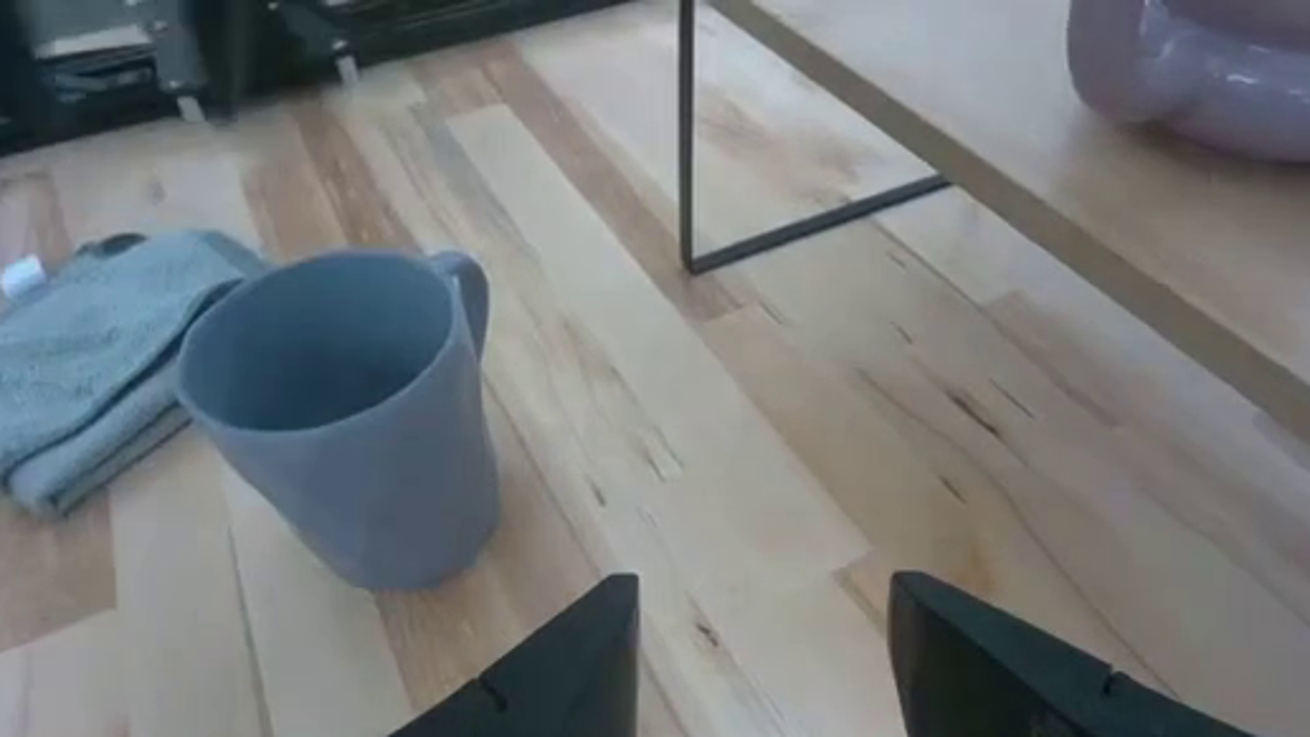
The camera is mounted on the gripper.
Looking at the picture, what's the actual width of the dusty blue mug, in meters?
About 0.082 meters across.
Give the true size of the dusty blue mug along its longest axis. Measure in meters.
Best guess, 0.116 meters.
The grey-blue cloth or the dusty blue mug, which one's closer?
The dusty blue mug.
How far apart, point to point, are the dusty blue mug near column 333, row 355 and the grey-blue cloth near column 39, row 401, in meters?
Approximately 0.165 meters.
